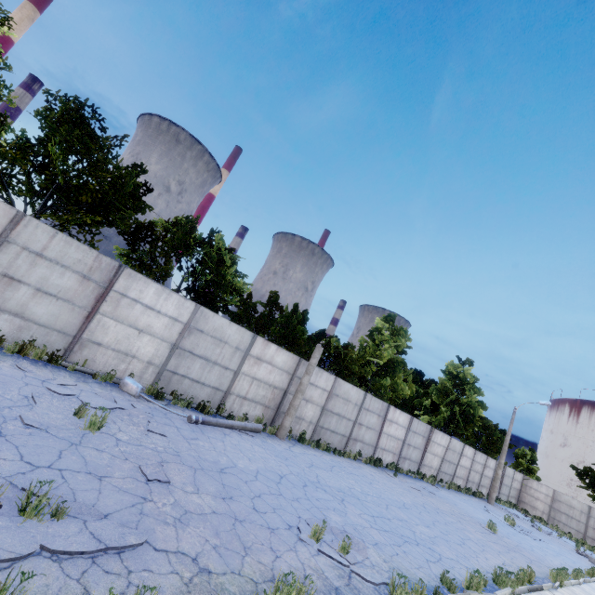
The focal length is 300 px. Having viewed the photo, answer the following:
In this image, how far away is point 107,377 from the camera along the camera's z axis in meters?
9.95

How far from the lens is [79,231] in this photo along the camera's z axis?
47.5ft

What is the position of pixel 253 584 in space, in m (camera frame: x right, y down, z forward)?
(-0.64, 4.14, 4.29)

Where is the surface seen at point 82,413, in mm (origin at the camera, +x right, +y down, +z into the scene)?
(-4793, 2578, 6625)

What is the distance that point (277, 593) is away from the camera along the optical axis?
399cm

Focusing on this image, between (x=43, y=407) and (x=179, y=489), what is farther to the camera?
(x=43, y=407)

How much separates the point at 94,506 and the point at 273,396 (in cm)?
1057

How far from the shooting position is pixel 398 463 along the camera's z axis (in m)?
20.7

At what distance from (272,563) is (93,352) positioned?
29.1 feet

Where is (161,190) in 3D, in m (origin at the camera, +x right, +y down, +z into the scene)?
(-32.73, -25.81, 71.50)

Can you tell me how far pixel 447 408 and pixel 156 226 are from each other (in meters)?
30.0

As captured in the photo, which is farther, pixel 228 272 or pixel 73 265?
pixel 228 272

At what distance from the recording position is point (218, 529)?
5.15 m

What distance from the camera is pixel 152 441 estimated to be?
730 centimetres

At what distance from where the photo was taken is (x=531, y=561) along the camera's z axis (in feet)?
43.0

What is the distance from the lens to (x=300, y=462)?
11.5 meters

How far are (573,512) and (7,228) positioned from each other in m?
50.4

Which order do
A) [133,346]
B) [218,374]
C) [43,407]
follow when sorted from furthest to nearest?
[218,374] → [133,346] → [43,407]

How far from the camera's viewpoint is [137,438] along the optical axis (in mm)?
7055

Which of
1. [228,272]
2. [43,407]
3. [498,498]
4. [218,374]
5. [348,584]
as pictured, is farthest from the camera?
[498,498]

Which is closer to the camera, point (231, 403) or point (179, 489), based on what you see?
point (179, 489)

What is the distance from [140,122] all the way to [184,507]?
92.1 metres

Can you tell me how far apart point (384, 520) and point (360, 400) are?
8.72 meters
